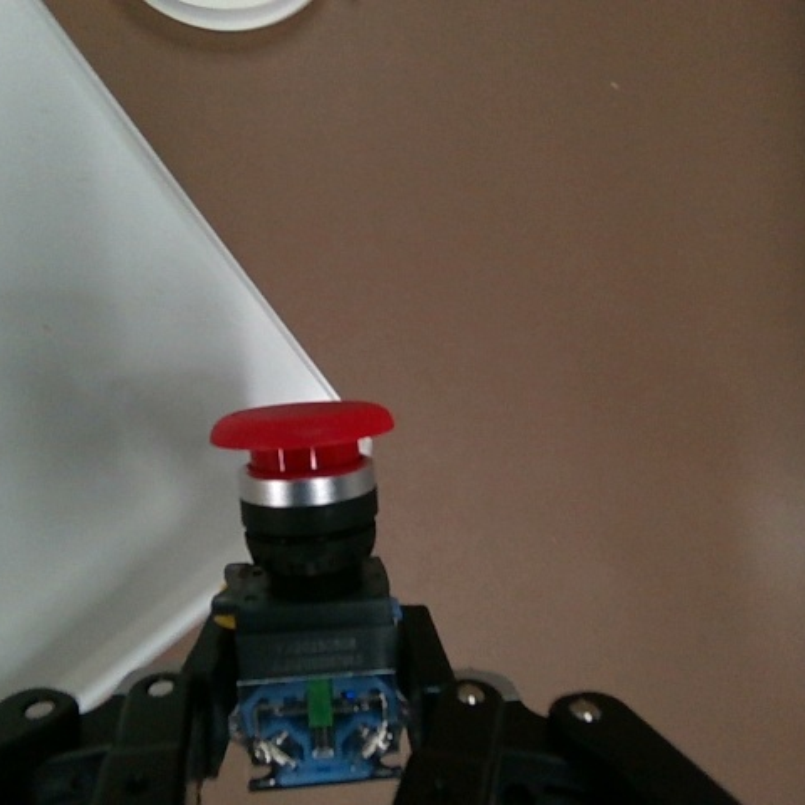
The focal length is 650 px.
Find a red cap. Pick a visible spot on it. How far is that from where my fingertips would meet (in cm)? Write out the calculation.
Where the fingertips would meet: pixel (328, 641), depth ~ 16.4 cm
Red cap: pixel (299, 428), depth ~ 12.8 cm
Ahead = object depth - fingertip depth = 12.8 - 16.4 = -3.6 cm
Right of the fingertips ~ -0.3 cm
Down from the fingertips ~ -5.5 cm
Distance = sqrt(ahead**2 + right**2 + down**2) = sqrt((-3.6)**2 + (-0.3)**2 + (-5.5)**2) = 6.6 cm
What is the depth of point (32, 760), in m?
0.101
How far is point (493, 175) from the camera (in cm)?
43.5
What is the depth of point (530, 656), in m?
0.434
